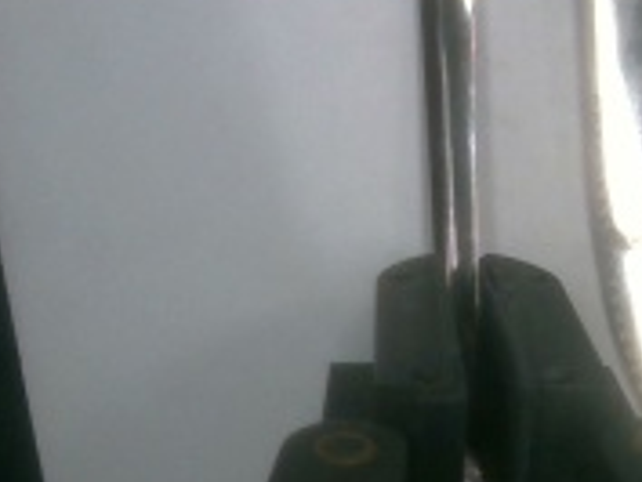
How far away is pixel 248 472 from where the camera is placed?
0.111m

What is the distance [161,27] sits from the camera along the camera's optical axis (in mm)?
124

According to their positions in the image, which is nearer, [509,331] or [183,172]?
[509,331]

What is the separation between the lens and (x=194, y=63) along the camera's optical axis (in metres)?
0.122

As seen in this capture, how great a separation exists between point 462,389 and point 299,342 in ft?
0.145

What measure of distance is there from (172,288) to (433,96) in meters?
0.048

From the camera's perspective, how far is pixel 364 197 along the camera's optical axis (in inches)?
4.55

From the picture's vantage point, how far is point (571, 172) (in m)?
0.112

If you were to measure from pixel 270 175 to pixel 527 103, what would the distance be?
0.129 ft

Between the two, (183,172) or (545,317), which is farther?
(183,172)

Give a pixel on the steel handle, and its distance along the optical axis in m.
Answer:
(444,63), 0.117 m

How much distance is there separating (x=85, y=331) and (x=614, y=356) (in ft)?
0.250

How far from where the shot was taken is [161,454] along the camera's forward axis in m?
0.113

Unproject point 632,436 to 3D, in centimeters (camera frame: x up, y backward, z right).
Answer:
(-1.7, -6.7, 2.8)

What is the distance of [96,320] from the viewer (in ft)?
0.386

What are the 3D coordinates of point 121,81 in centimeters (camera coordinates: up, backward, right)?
(2.4, -12.3, -3.0)

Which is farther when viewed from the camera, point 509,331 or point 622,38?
point 622,38

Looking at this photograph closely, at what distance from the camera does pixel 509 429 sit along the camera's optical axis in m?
0.075
